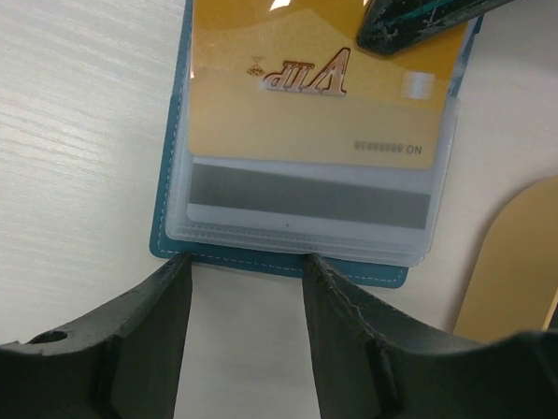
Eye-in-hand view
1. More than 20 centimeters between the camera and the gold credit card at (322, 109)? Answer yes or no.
no
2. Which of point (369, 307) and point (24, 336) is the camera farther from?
point (24, 336)
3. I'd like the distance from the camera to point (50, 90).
12.5 centimeters
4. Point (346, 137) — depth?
13.4 centimeters
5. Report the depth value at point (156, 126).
13.5 centimeters
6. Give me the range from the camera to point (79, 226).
13.8 centimeters
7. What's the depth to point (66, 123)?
12.8 centimeters
